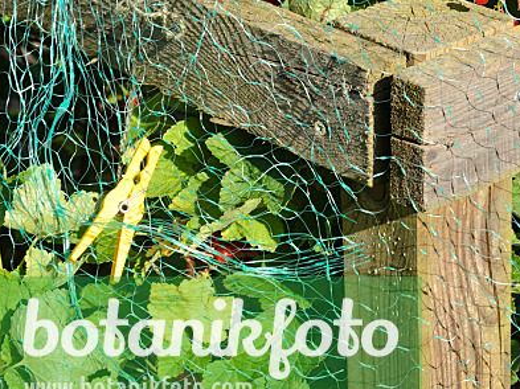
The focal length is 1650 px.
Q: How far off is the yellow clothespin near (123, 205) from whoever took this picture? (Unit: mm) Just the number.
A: 852
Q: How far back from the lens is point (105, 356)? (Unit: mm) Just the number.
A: 850
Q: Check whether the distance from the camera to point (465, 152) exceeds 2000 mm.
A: No.
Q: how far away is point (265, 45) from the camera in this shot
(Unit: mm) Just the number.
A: 746
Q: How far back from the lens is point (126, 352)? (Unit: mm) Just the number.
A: 851
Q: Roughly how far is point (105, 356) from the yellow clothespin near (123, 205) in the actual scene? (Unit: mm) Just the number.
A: 79
